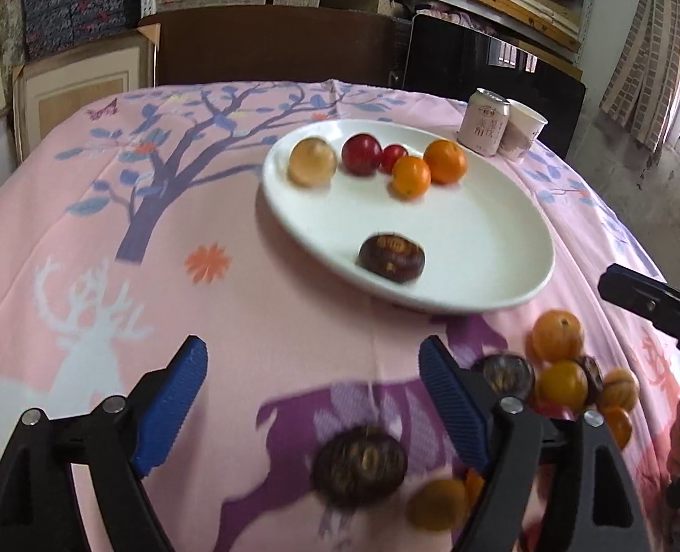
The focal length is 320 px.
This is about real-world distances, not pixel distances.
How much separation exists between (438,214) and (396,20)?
1020mm

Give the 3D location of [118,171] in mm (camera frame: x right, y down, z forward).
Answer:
(-222, -103, 252)

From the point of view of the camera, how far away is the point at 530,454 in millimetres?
56

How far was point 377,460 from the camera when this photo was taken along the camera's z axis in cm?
12.1

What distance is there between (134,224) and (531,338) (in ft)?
1.035

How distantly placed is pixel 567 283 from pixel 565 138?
56.61 inches

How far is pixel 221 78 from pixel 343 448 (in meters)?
1.117

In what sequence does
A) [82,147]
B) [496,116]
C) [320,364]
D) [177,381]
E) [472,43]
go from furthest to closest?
[472,43]
[496,116]
[82,147]
[320,364]
[177,381]

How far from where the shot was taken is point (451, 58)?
0.888 metres

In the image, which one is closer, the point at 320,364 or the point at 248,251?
the point at 320,364

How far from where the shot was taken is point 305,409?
5.94 inches

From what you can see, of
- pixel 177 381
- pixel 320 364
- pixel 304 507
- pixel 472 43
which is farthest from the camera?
pixel 472 43

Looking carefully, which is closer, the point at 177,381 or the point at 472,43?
the point at 177,381

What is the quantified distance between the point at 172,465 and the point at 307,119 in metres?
0.397

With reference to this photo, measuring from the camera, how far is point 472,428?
7.3 centimetres

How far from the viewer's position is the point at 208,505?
10.8 centimetres

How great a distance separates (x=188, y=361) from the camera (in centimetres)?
9.6

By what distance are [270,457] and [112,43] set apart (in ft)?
4.024

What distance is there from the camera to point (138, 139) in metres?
0.299

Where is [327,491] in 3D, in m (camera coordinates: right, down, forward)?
(-0.003, 0.093, 0.114)

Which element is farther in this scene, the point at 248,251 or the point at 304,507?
the point at 248,251

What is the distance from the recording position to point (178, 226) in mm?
218

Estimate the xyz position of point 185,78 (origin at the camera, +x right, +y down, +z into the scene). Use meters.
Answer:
(-0.507, -0.660, 0.828)
